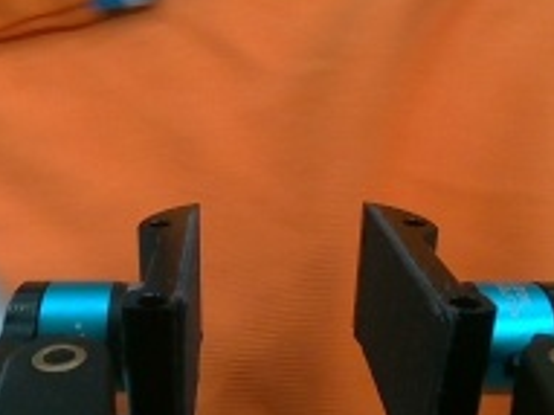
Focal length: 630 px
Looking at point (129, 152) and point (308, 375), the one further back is point (129, 152).
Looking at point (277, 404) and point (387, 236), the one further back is point (277, 404).
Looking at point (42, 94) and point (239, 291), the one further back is point (42, 94).
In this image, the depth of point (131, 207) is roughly 5.4 inches.
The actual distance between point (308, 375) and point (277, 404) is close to 0.4 inches.
